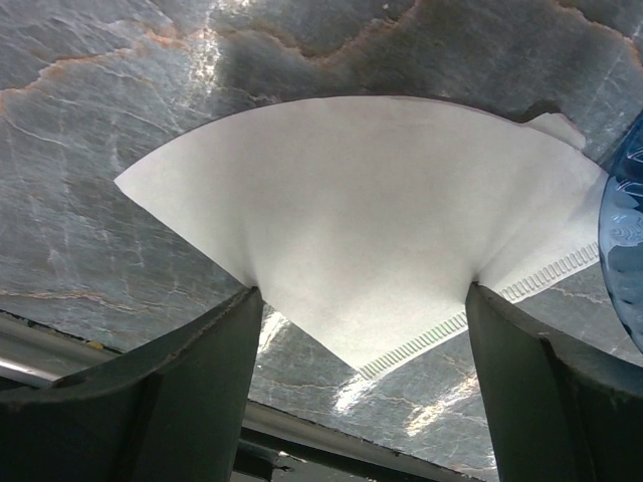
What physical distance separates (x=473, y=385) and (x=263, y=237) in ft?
0.361

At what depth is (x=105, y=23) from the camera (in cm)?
10.5

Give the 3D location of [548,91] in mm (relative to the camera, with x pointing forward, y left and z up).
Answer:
(104, -58, 38)

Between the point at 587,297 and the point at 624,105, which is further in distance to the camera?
the point at 587,297

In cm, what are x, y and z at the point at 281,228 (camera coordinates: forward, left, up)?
(13.6, 1.2, 0.4)

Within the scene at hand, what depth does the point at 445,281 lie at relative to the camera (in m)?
0.144

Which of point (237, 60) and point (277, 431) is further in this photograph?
point (277, 431)

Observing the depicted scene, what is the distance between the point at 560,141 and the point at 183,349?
10.7 centimetres

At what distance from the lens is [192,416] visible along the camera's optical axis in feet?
0.302

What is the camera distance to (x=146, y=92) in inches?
4.50

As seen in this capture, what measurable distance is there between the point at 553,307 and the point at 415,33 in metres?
0.107

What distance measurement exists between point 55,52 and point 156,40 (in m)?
0.025

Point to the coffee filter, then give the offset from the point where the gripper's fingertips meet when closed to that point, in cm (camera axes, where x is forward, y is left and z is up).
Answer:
(359, 201), offset (-2.0, 0.4, 3.1)

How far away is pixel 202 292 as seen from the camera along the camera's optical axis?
155 millimetres

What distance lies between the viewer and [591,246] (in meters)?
0.131

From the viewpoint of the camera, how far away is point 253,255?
0.143 meters

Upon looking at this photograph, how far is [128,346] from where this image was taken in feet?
0.577

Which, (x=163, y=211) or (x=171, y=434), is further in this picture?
(x=163, y=211)
